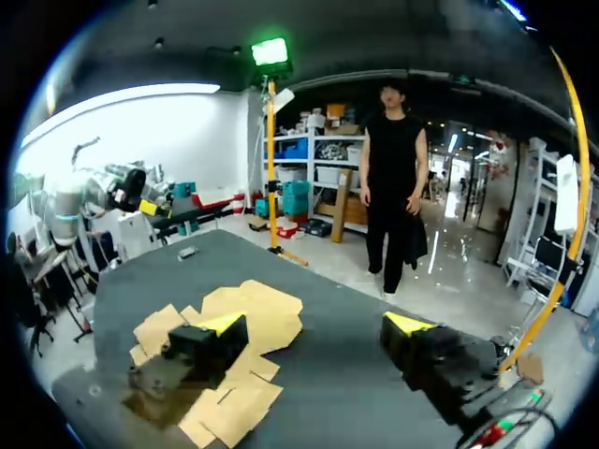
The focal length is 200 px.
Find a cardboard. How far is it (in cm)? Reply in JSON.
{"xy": [346, 173], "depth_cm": 240.8}
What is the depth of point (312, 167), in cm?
282.3
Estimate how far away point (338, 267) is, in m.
2.05
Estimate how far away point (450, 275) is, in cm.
184.0
